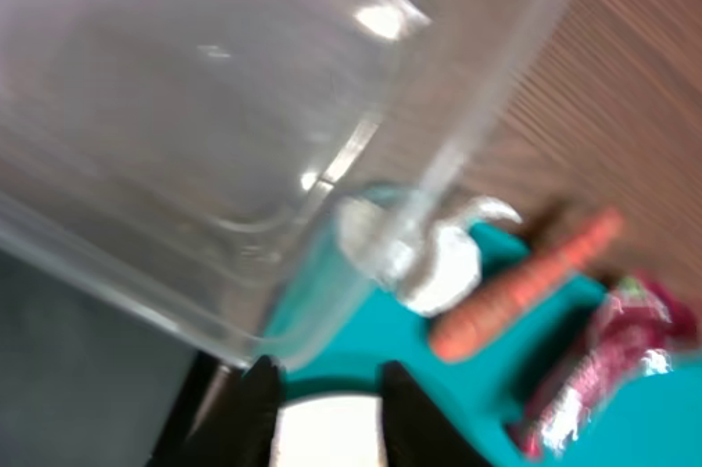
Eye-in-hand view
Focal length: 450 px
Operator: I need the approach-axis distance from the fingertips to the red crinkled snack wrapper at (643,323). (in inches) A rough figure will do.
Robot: 6 in.
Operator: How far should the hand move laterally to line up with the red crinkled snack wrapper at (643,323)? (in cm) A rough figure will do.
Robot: 19 cm right.
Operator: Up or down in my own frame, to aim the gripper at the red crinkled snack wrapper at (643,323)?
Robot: Down.
